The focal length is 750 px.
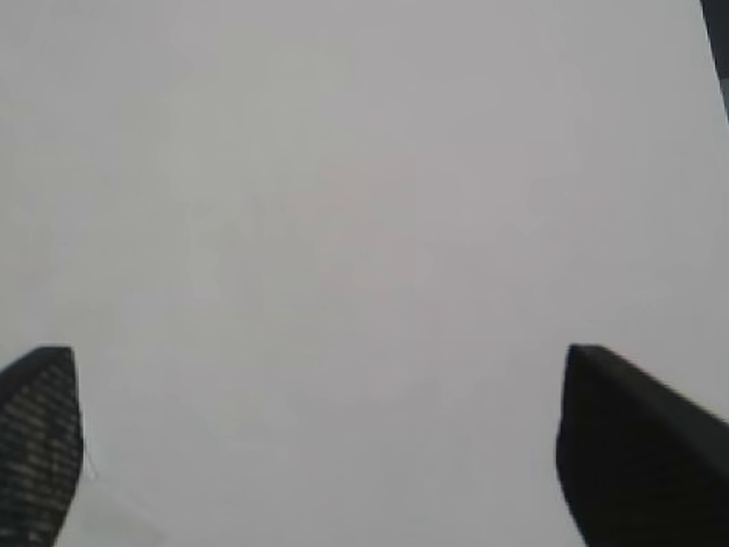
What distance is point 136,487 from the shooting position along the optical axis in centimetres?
29.4

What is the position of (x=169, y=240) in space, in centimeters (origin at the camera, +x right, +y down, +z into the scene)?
(-7.3, -1.2, 27.8)

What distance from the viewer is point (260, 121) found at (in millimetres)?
274

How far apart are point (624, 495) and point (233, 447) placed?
8.42 inches

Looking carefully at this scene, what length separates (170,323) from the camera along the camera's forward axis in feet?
0.93

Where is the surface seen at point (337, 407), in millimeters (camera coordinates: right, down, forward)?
(-11, 53, 299)

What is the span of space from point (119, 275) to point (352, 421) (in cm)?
10.7

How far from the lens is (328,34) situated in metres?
0.27

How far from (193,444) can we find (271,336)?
0.05 metres

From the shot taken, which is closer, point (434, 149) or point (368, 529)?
point (434, 149)

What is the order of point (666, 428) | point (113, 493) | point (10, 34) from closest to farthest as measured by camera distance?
point (666, 428), point (10, 34), point (113, 493)

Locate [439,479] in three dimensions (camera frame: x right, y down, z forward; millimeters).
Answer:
(30, 83, 311)

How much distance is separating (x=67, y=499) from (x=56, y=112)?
18.6 centimetres

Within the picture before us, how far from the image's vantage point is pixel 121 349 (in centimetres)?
28.3

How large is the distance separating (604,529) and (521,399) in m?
0.20

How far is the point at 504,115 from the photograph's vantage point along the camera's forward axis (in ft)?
0.94

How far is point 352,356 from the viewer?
0.30m

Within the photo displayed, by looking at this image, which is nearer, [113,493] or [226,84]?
[226,84]

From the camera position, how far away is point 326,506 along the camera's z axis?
0.31 meters

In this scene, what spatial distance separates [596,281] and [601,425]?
204mm

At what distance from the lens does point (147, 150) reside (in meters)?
0.27

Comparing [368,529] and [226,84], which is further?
[368,529]

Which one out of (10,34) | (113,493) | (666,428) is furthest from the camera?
(113,493)
